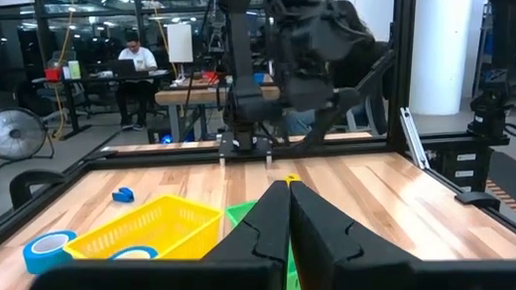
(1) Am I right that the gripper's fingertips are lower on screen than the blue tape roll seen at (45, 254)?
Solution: no
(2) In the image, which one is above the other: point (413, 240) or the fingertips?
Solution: the fingertips
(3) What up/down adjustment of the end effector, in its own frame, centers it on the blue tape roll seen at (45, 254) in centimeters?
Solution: down 21.4 cm
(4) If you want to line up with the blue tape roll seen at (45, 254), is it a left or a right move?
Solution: left
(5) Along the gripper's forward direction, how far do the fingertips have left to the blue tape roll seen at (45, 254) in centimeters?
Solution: around 22.3 cm
